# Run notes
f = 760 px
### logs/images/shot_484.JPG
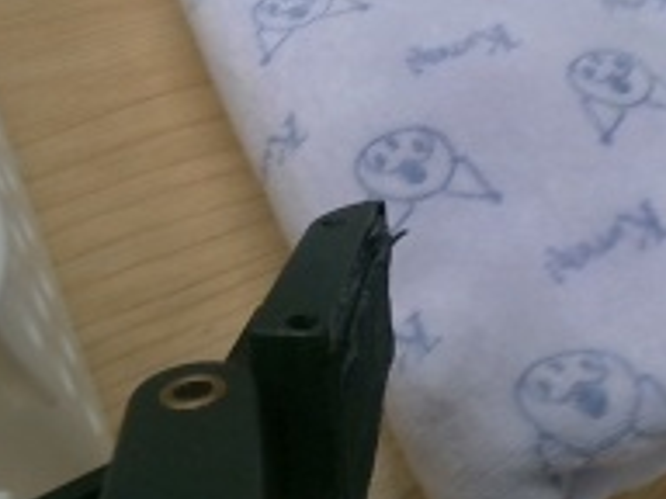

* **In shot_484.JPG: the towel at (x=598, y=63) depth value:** 166 mm.
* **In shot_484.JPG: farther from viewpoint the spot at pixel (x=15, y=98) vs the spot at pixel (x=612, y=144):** The spot at pixel (x=15, y=98).
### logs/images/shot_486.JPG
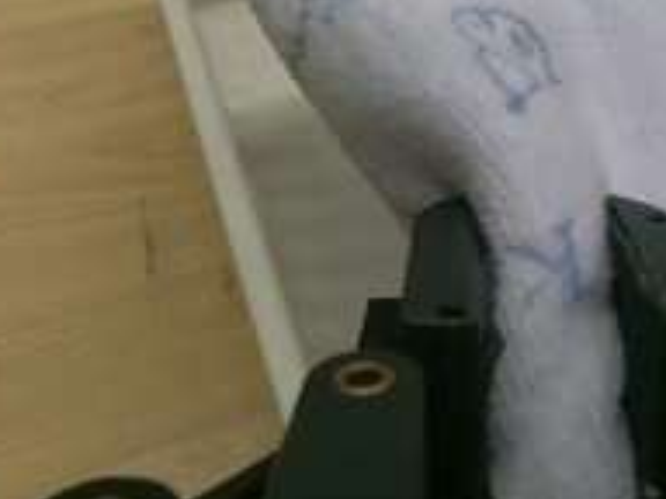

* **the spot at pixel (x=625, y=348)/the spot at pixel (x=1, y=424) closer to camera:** The spot at pixel (x=625, y=348).
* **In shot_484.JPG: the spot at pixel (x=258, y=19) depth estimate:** 187 mm.
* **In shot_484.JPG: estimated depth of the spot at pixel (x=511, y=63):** 167 mm.
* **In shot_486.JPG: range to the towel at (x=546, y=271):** 87 mm.
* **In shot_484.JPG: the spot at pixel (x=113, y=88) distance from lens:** 213 mm.
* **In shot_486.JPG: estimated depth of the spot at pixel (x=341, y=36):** 96 mm.
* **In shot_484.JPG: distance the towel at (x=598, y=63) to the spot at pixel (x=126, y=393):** 125 mm.
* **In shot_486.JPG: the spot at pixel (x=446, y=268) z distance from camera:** 84 mm.
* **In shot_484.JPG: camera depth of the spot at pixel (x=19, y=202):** 171 mm.
